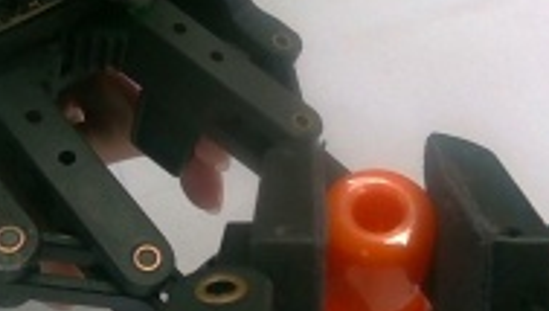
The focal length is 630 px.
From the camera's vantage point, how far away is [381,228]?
84mm

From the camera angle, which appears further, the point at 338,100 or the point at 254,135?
the point at 338,100

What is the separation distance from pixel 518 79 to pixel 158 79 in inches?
10.45

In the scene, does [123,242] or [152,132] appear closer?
[123,242]

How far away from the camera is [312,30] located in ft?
1.36

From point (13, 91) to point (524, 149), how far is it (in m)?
0.25

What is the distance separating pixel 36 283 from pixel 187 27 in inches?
2.39

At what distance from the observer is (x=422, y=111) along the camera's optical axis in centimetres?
33.2

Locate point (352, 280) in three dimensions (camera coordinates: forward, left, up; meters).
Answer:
(0.086, -0.011, -0.017)

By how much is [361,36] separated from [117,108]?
0.26 m

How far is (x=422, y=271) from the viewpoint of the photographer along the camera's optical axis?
0.09 meters

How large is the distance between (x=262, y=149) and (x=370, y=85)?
0.23 metres

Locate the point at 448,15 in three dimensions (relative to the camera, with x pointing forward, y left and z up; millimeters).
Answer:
(422, -119, 95)

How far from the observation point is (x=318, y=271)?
0.222 ft

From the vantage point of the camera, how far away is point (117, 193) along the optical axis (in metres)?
0.12

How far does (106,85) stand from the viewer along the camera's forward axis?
0.17 metres

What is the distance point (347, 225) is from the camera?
0.08m

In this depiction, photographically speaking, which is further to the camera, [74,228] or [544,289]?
[74,228]

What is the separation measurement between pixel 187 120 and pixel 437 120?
0.669 feet

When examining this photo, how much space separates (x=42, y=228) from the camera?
118 mm

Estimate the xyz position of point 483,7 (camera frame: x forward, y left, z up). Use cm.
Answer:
(42.9, -14.6, 10.3)

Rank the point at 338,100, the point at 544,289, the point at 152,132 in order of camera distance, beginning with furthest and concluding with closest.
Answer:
the point at 338,100 → the point at 152,132 → the point at 544,289

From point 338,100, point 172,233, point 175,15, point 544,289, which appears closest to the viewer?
point 544,289
